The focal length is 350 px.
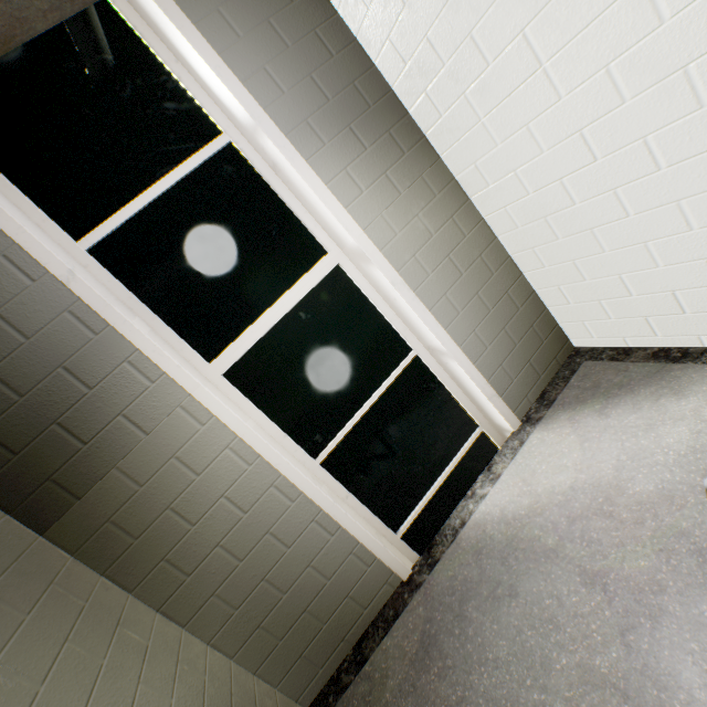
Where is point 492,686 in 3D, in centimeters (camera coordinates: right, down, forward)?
(60, 145, 154)

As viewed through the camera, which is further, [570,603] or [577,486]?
[577,486]

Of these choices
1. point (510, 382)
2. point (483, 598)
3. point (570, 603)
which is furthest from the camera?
point (510, 382)

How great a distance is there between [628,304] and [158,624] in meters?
3.12

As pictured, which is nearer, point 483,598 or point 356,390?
point 483,598

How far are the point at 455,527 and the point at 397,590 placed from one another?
0.54m

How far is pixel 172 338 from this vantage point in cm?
194

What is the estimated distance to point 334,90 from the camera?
6.78ft

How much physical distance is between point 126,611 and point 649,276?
3.15m

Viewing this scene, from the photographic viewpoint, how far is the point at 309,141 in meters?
2.02

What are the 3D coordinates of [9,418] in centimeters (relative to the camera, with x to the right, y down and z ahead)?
(-153, 29, 158)

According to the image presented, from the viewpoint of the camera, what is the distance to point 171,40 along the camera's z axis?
185 cm

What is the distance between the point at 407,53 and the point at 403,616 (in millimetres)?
3209

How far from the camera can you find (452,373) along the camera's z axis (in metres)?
2.51

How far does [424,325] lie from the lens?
2285 mm

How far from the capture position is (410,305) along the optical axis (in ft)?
7.34

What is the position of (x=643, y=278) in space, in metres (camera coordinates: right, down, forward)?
(1.62, -0.42, 1.97)

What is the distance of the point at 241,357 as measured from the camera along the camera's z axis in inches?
82.3

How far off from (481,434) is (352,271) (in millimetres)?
1565

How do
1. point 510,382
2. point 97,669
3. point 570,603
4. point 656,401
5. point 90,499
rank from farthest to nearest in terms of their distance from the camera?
point 510,382 → point 656,401 → point 90,499 → point 570,603 → point 97,669

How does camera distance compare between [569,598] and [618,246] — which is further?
[618,246]

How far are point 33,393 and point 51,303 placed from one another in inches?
16.5

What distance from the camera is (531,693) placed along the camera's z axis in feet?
4.69
